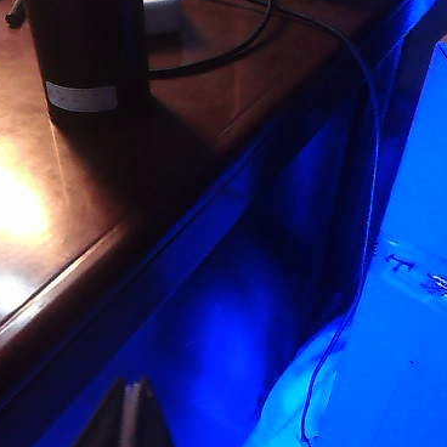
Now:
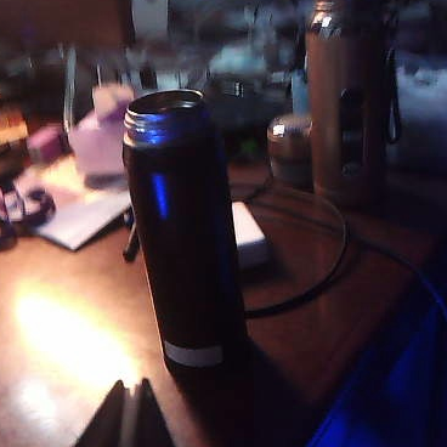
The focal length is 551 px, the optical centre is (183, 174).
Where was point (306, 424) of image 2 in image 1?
[211, 169]
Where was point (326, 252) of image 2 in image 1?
[246, 23]
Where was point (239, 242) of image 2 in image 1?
[147, 0]
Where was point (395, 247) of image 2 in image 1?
[323, 20]
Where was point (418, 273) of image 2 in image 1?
[346, 42]
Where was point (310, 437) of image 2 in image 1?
[214, 183]
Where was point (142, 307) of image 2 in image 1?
[26, 67]
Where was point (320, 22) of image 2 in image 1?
out of view
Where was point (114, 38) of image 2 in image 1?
out of view
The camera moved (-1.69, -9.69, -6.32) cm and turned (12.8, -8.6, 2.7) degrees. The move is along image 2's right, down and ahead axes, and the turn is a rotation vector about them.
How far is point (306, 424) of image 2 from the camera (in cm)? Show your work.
In image 1: (211, 169)
Lens distortion: small
Without the rotation = (211, 169) rotated by (-12.8, 8.6, -2.7) degrees = (300, 292)
Parallax in y = 292 − 424 = -132 px
Pixels from centre = 292 − 174 = 118 px
Depth = (focal length × move down − pixels from centre × move ahead) / parallax = (551 × (-9.69) − 118 × (-6.32)) / (-132) = (-5339.19 − (-745.76)) / (-132) = -4593.43 / (-132) = 34.8 cm
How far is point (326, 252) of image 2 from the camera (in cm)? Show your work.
In image 1: (246, 23)
Lens distortion: small
Without the rotation = (246, 23) rotated by (-12.8, 8.6, -2.7) degrees = (324, 143)
Parallax in y = 143 − 252 = -109 px
Pixels from centre = 143 − 174 = -31 px
Depth = (focal length × move down − pixels from centre × move ahead) / parallax = (551 × (-9.69) − (-31) × (-6.32)) / (-109) = (-5339.19 − 195.92) / (-109) = -5535.11 / (-109) = 50.8 cm
